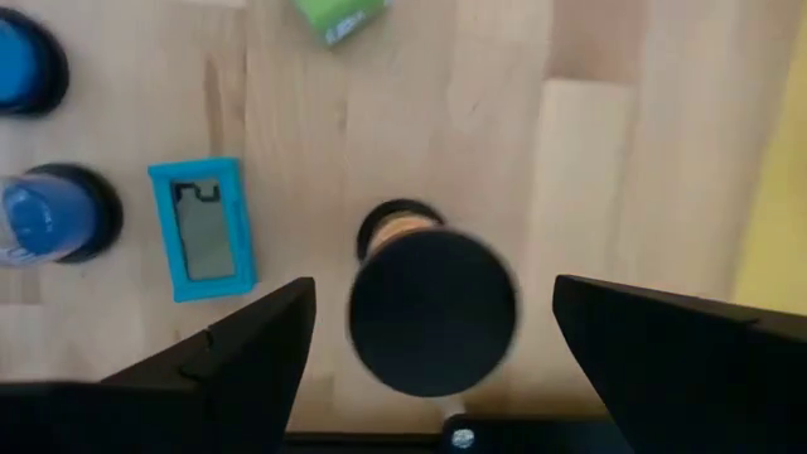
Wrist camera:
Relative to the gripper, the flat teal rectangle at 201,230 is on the left.
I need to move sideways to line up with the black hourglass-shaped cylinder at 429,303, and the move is 0.4 cm to the left.
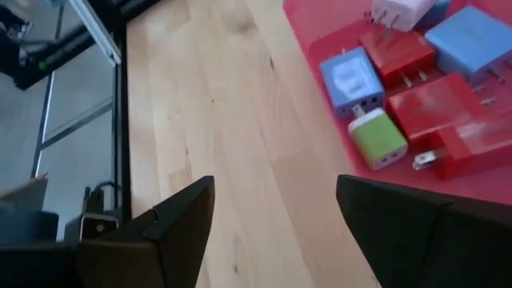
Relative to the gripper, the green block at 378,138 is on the right.
